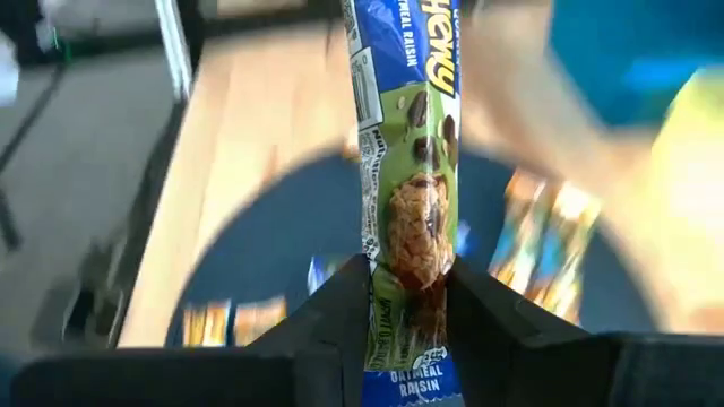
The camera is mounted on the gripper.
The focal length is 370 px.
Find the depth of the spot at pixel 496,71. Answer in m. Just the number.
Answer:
0.453
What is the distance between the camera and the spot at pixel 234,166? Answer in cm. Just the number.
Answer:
40.4
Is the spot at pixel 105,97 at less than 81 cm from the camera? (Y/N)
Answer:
Y
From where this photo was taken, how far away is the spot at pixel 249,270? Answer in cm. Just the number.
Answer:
32.4
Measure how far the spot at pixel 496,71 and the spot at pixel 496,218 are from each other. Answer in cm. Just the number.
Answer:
22.2
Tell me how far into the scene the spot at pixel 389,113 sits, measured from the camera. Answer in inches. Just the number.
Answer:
3.6
